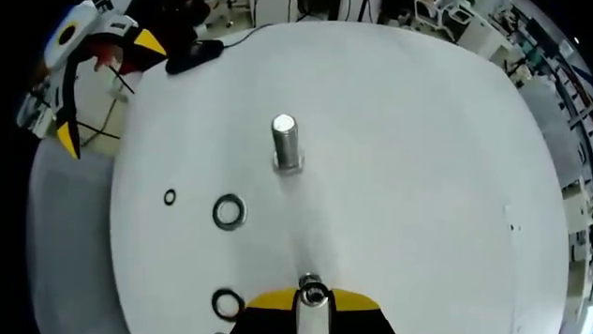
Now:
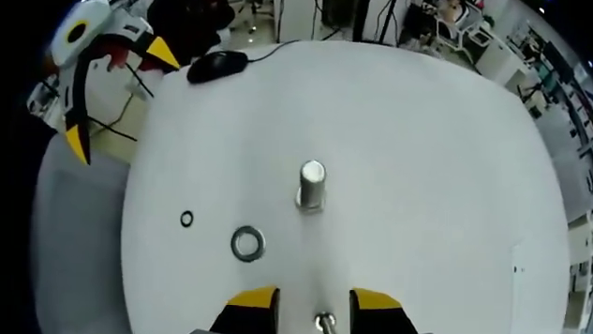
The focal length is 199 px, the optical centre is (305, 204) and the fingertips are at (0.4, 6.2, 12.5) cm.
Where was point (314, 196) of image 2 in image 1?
[290, 154]
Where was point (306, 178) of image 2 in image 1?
[277, 130]
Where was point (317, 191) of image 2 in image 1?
[292, 148]
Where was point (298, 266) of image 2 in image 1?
[280, 229]
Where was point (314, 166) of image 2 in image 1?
[284, 119]
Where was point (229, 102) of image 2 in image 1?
[206, 86]
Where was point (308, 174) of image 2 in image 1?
[279, 125]
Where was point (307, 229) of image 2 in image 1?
[287, 190]
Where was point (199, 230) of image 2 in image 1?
[182, 207]
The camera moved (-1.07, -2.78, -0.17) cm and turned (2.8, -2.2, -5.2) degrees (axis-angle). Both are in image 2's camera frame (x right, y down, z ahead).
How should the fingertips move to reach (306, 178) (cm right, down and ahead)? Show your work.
Same point in image 1: (277, 130)
Lens distortion: too large to triangulate
Depth by eye ~ 13.4 cm
Right of the camera = (x - centre x) * depth / focal length = (306 - 305) * 13.4 / 199 = 0.1 cm
Down from the camera = (y - centre y) * depth / focal length = (178 - 204) * 13.4 / 199 = -1.8 cm
Offset = (right, down, depth) - fingertips = (0.1, -1.8, 13.4) - (0.4, 6.2, 12.5) = (-0.3, -8.0, 0.9) cm
Would the fingertips close on that exact spot? no
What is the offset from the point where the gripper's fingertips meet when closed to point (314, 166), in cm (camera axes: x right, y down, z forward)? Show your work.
Same point in image 1: (284, 119)
Lens distortion: too large to triangulate
Depth by eye ~ 13.4 cm
Right of the camera = (x - centre x) * depth / focal length = (314 - 305) * 13.4 / 199 = 0.6 cm
Down from the camera = (y - centre y) * depth / focal length = (166 - 204) * 13.4 / 199 = -2.6 cm
Offset = (right, down, depth) - fingertips = (0.6, -2.6, 13.4) - (0.4, 6.2, 12.5) = (0.2, -8.8, 0.9) cm
Would the fingertips close on that exact spot? no
